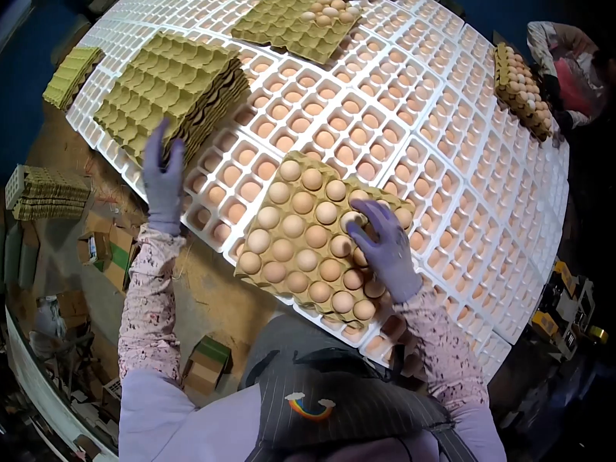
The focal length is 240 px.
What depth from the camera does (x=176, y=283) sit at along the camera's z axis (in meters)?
1.336

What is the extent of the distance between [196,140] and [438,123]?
1.991ft

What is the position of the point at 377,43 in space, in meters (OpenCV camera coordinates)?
(0.216, -0.547, 0.511)

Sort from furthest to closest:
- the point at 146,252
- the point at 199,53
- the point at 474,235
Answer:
the point at 474,235 → the point at 199,53 → the point at 146,252

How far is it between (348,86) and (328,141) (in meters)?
0.157

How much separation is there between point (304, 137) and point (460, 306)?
0.569 meters

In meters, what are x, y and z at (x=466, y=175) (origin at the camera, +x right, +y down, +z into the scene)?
(0.409, -0.140, 0.498)

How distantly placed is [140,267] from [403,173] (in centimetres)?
56.3

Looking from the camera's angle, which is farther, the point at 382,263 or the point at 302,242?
the point at 302,242

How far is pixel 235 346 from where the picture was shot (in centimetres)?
130.7

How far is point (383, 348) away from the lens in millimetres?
503

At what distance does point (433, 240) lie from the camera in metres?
0.493

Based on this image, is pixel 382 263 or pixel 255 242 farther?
pixel 255 242

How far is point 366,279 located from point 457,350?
22.8 centimetres

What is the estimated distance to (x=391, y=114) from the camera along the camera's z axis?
1.616 ft

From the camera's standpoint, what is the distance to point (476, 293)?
19.66 inches

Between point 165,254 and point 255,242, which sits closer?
point 165,254

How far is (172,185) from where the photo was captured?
0.284 metres

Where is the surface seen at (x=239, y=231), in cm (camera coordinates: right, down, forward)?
(-14.4, 0.2, 48.0)

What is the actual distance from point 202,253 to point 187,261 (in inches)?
5.62

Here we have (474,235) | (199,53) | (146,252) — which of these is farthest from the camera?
(474,235)

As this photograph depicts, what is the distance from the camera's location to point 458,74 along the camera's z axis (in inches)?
19.65

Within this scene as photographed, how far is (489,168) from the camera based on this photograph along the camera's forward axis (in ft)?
1.677
